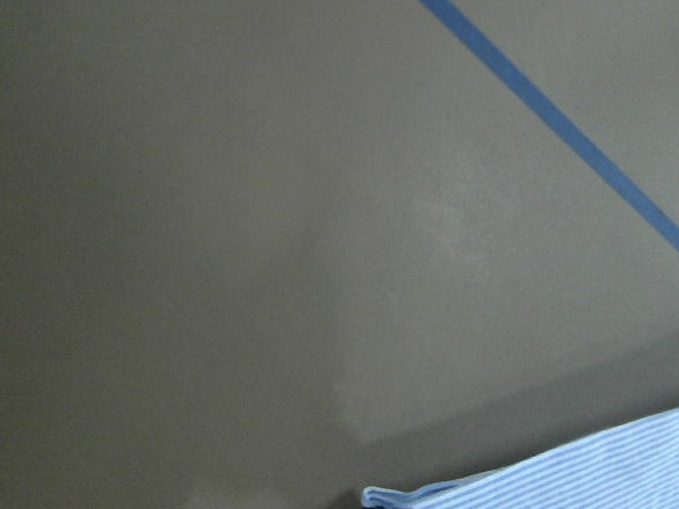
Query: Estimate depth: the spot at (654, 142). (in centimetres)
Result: 24.3 cm from the camera.
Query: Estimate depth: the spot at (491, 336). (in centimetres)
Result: 19.8 cm from the camera.
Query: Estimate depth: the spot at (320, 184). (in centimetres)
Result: 17.8 cm from the camera.
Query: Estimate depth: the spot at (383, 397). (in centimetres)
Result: 17.8 cm from the camera.
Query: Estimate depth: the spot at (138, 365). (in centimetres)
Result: 15.1 cm from the camera.
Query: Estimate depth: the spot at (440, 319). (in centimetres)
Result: 19.0 cm from the camera.
